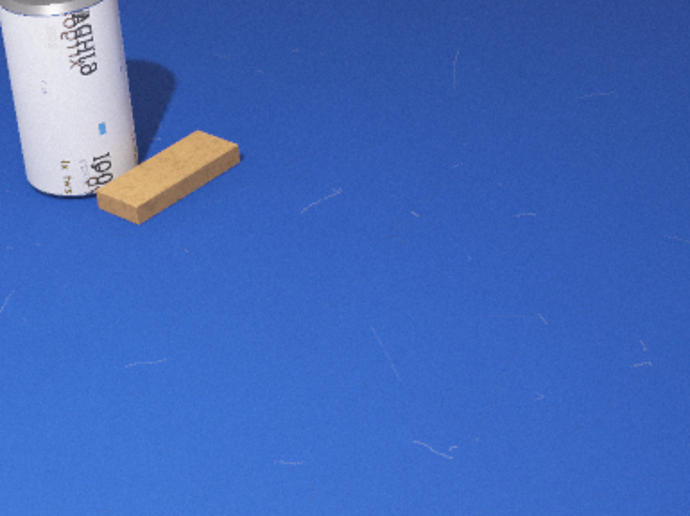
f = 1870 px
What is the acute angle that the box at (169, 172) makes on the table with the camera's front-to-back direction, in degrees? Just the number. 42
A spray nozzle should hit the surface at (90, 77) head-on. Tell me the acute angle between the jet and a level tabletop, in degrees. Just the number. 0
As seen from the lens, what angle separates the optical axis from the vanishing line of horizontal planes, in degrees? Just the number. 32
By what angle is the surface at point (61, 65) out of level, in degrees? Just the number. 90
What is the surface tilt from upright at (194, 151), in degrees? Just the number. 90
